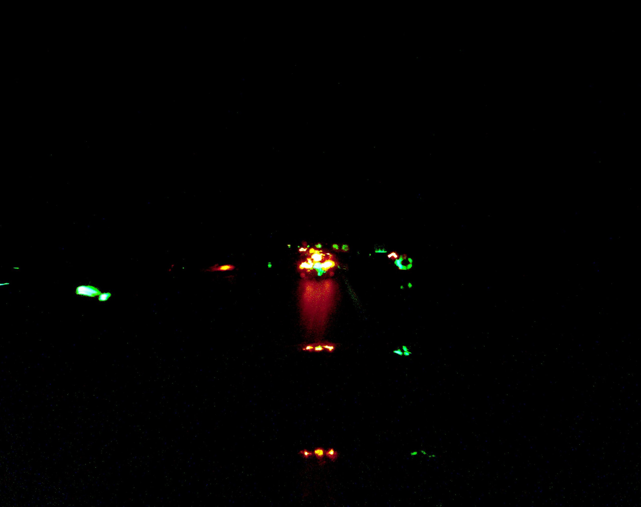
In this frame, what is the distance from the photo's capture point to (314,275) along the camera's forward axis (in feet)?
47.3

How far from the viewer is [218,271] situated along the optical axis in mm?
9234

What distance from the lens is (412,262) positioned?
18.2 meters

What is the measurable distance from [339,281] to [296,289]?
11.1ft

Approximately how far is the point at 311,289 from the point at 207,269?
4.18 metres

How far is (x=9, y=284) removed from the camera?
321 cm

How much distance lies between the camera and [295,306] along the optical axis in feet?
23.1

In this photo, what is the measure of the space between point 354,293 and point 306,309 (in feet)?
8.59

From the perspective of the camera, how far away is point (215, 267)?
8874mm

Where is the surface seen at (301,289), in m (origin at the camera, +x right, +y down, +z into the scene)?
(-1.03, 1.62, 10.70)

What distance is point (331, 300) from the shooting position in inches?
302

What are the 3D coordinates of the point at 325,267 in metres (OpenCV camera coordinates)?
(0.05, 0.93, 14.47)

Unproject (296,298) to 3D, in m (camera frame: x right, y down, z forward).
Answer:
(-0.99, 1.60, 8.39)

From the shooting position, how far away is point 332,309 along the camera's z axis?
22.4ft

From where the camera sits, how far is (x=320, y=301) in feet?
24.7
